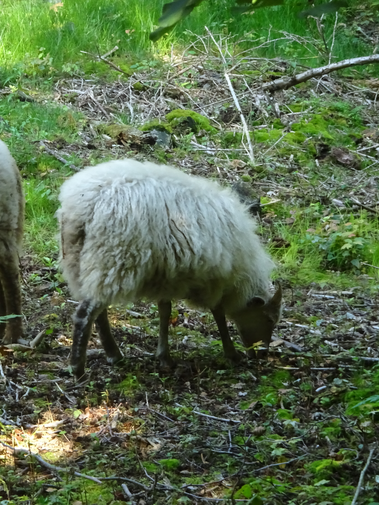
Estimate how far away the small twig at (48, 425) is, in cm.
944.9
